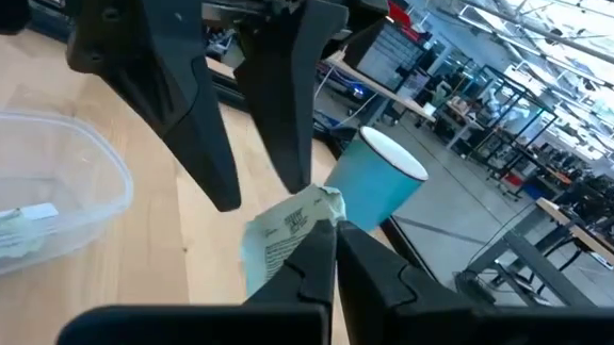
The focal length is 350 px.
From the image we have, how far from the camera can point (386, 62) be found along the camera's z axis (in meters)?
2.450

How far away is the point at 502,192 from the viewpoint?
5333 millimetres

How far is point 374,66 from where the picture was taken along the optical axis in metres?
2.442

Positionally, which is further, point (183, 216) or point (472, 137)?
point (472, 137)

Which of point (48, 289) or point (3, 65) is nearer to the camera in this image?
point (48, 289)

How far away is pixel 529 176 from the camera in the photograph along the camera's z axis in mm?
4754

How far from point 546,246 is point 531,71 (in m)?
3.235

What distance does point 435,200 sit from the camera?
3.479m

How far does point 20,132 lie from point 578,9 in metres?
5.801

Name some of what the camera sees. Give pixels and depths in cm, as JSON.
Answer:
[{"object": "held sachet", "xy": [292, 232], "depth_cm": 12.9}]

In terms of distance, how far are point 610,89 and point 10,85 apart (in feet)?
18.752

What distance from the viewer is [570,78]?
4534 mm

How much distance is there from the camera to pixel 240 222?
1.099 feet

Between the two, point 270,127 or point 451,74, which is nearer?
point 270,127

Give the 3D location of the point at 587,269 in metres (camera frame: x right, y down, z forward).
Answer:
(2.338, 0.812, 2.893)

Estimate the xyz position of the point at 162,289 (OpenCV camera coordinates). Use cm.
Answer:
(-9.9, 8.0, 23.3)

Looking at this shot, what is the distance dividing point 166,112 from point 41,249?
5.99 inches

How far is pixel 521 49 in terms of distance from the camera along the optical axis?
471.6cm
